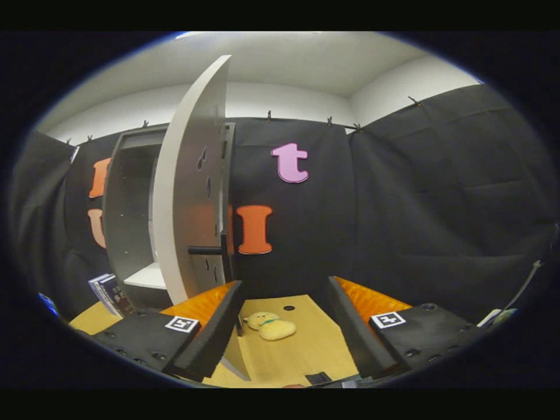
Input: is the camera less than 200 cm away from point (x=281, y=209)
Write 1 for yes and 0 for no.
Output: 1
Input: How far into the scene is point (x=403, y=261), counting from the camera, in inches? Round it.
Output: Its depth is about 29 in.
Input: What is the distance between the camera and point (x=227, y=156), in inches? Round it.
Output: 20 in from the camera.
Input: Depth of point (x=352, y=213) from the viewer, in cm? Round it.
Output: 97 cm, roughly.
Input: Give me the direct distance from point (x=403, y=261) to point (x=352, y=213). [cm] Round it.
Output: About 40 cm.
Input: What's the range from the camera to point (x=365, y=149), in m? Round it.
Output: Looks like 0.95 m.
